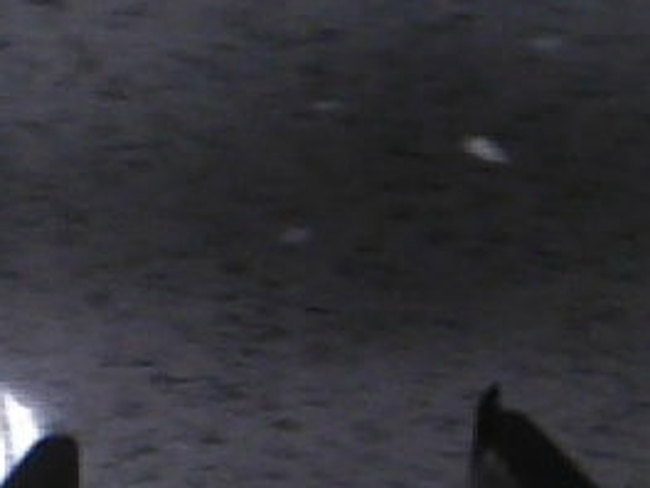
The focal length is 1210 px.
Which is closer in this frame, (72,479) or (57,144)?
(72,479)

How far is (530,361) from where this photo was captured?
9.17 inches

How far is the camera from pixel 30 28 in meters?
0.212

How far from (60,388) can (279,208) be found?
0.051 meters

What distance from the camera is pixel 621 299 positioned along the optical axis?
235 mm

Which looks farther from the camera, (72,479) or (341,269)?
(341,269)

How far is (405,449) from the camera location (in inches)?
9.07

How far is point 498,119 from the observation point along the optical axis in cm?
22.8

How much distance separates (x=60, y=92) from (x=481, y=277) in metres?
0.085

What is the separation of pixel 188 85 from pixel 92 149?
0.82 inches

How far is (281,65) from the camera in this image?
0.723ft

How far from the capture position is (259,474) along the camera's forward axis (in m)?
0.226

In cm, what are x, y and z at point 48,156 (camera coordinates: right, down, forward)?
(-5.0, -1.6, 21.4)

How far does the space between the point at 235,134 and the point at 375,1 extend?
1.40 inches

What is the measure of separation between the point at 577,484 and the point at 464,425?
13.2 centimetres

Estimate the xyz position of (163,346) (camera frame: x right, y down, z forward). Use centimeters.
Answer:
(-2.9, 1.9, 22.1)

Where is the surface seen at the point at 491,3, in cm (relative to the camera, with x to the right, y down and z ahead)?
(3.1, -4.5, 22.6)

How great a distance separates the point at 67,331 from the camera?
218 mm

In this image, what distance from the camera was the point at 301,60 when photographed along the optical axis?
221mm
